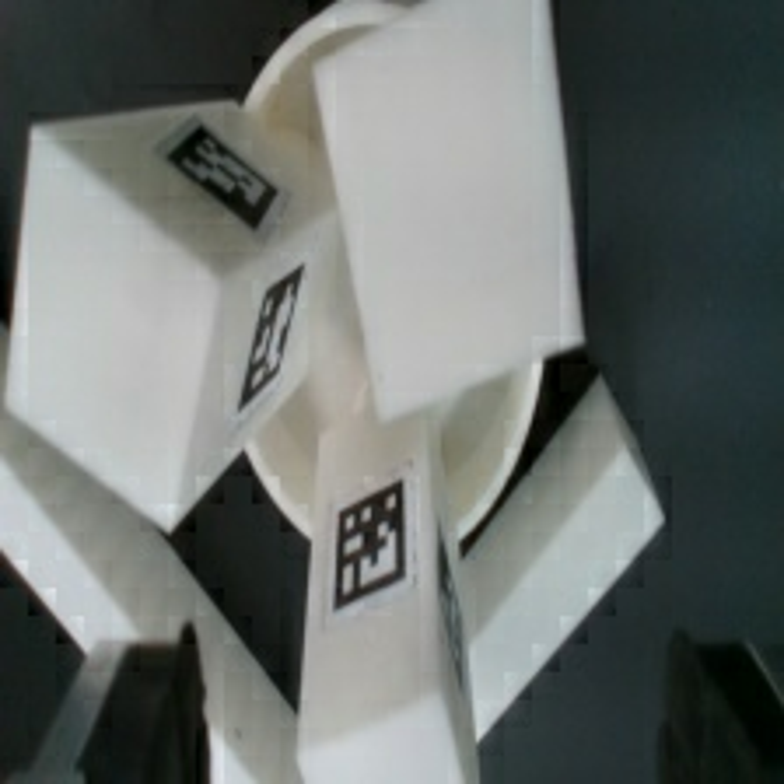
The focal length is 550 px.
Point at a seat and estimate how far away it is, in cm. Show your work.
Pixel: (351, 71)
Opposite edges: (343, 222), (563, 183)
Span in pixels = sqrt((563 - 343)^2 + (222 - 183)^2) = 223 px
True span: about 3.4 cm
Depth = focal length * true span / span in pixels = 550 * 3.4 / 223 = 8.4 cm
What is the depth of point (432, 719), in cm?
12.3
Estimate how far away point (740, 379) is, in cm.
19.5
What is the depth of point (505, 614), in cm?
18.7
